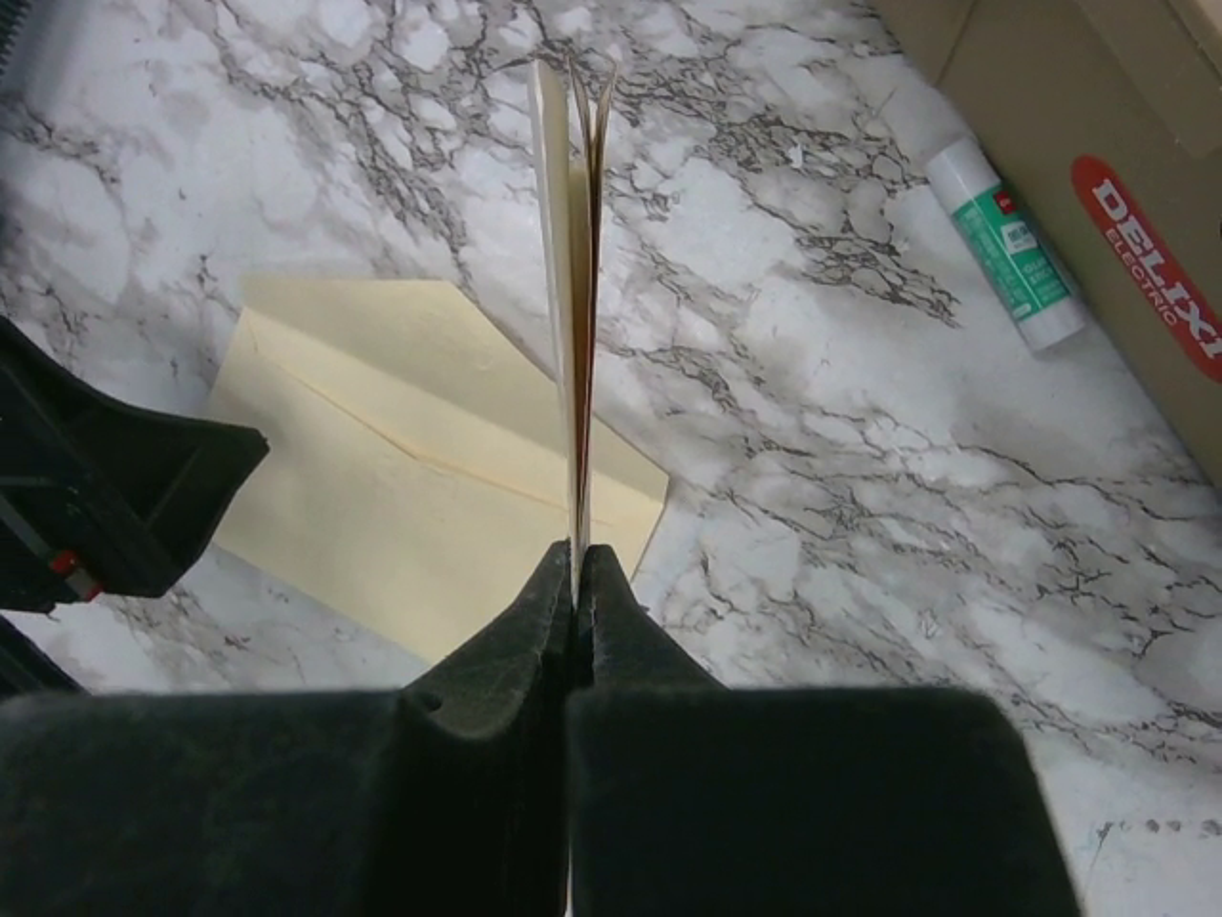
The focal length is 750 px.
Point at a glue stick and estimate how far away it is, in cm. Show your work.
Pixel: (1012, 256)
Edges: (945, 148), (1063, 339)
Span in the image = √((1063 − 945)² + (339 − 148)²) = 225 px
Physical span ≈ 8.2 cm
Distance from the camera = focal length × physical span ÷ span in the image = 750 × 8.2 ÷ 225 = 27.3 cm
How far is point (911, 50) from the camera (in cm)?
27.5
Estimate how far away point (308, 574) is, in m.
0.351
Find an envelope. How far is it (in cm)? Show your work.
Pixel: (405, 497)
Edges: (304, 590), (466, 300)
Span in the image = √((466 − 304)² + (590 − 300)²) = 332 px
Physical span ≈ 15.6 cm
Distance from the camera = focal length × physical span ÷ span in the image = 750 × 15.6 ÷ 332 = 35.2 cm
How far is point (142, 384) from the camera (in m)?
0.368
